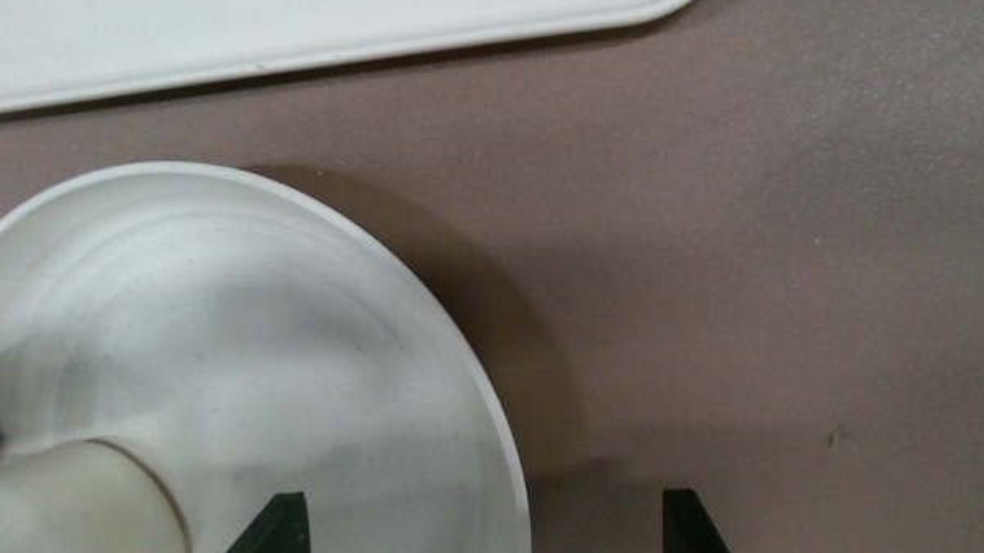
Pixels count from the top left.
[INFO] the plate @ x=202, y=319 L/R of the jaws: left
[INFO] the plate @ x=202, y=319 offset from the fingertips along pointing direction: 35 mm
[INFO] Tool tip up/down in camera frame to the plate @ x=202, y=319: up
